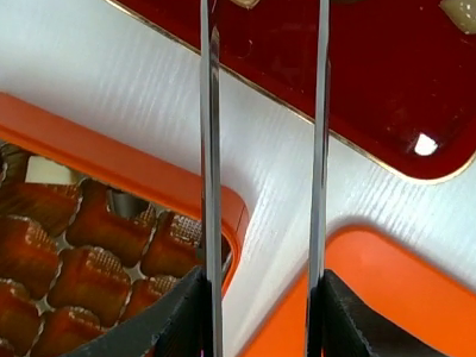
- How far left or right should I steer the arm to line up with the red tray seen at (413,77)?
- Right: 8.2 cm
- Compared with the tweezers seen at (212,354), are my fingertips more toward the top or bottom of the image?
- Top
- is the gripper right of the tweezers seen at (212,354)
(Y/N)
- Y
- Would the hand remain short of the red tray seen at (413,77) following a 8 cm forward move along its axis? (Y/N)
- Y
